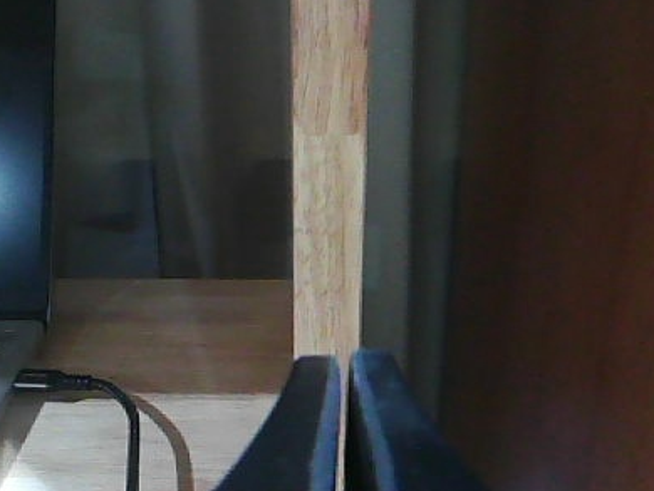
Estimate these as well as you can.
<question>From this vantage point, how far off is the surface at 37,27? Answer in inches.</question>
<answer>20.2 inches.</answer>
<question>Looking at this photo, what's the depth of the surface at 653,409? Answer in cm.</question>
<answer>40.3 centimetres.</answer>
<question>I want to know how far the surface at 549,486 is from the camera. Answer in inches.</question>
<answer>21.3 inches.</answer>
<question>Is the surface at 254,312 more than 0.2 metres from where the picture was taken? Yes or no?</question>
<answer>Yes.</answer>
